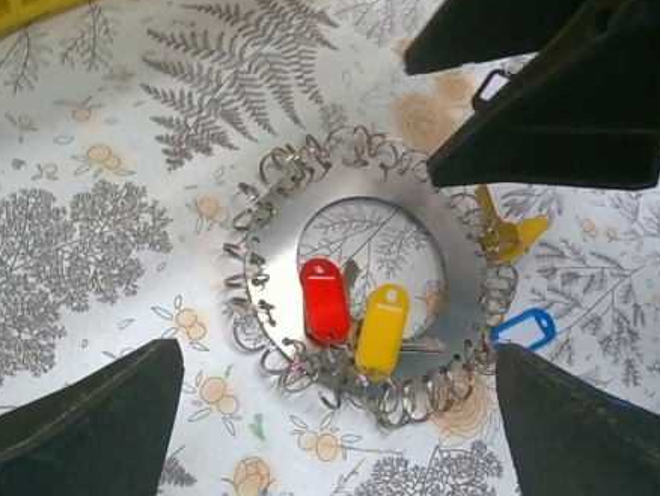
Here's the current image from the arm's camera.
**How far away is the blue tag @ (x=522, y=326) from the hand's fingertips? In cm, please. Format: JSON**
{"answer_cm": 22.3}

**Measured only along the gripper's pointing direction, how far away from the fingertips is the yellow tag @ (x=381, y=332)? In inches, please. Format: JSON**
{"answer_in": 3.4}

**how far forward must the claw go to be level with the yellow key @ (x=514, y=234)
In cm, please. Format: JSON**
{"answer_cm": 16.0}

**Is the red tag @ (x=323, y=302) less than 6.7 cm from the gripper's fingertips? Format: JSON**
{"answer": false}

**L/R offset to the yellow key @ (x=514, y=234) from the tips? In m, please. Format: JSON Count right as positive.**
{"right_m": 0.100}

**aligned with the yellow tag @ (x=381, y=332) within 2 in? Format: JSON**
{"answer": false}

